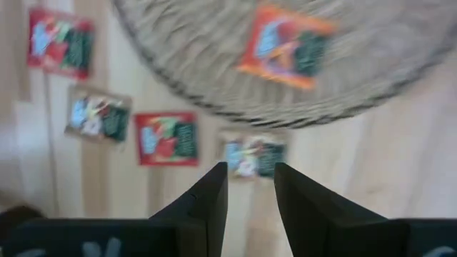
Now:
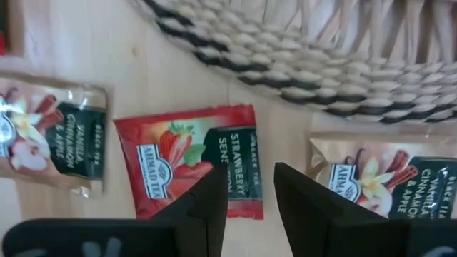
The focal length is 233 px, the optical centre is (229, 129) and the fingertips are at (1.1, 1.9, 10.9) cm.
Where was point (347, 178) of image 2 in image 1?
[236, 149]
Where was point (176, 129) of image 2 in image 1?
[161, 121]
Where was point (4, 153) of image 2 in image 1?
[78, 126]
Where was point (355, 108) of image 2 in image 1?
[238, 119]
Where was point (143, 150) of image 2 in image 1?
[145, 129]
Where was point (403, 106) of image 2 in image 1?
[257, 119]
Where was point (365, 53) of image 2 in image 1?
[242, 96]
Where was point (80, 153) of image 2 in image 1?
[115, 128]
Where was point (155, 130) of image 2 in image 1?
[151, 121]
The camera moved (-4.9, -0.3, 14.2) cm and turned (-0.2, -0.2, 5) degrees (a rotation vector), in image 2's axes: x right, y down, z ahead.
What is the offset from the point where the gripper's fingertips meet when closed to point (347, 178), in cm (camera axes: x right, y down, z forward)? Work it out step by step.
Match in image 1: (236, 149)
Lens distortion: small
Corrected for the turn = (236, 149) rotated by (0.2, 0.2, -5) degrees = (238, 147)
Shift in x = 238 - 347 = -109 px
Pixels from centre = 238 - 229 = 9 px
Depth = (focal length * move right - pixels from centre * move ahead) / shift = (233 * (-4.9) - 9 * 14.2) / (-109) = (-1141.7 - 127.8) / (-109) = -1269.5 / (-109) = 11.6 cm
Right of the camera = (x - centre x) * depth / focal length = (347 - 229) * 11.6 / 233 = 5.9 cm
Down from the camera = (y - centre y) * depth / focal length = (178 - 129) * 11.6 / 233 = 2.4 cm
Offset = (right, down, depth) - fingertips = (5.9, 2.4, 11.6) - (1.1, 1.9, 10.9) = (4.8, 0.5, 0.7) cm
Would the fingertips close on that exact spot? maybe
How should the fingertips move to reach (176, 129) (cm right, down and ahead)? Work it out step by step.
Match in image 1: (161, 121)
Lens distortion: small
Corrected for the turn = (161, 121) rotated by (0.2, 0.2, -5) degrees = (161, 126)
Shift in x = 161 - 176 = -15 px
Pixels from centre = 161 - 229 = -68 px
Depth = (focal length * move right - pixels from centre * move ahead) / shift = (233 * (-4.9) - (-68) * 14.2) / (-15) = (-1141.7 - (-965.6)) / (-15) = -176.1 / (-15) = 11.7 cm
Right of the camera = (x - centre x) * depth / focal length = (176 - 229) * 11.7 / 233 = -2.7 cm
Down from the camera = (y - centre y) * depth / focal length = (129 - 129) * 11.7 / 233 = 0.0 cm
Offset = (right, down, depth) - fingertips = (-2.7, 0.0, 11.7) - (1.1, 1.9, 10.9) = (-3.8, -1.9, 0.8) cm
Would the fingertips close on that exact spot? maybe
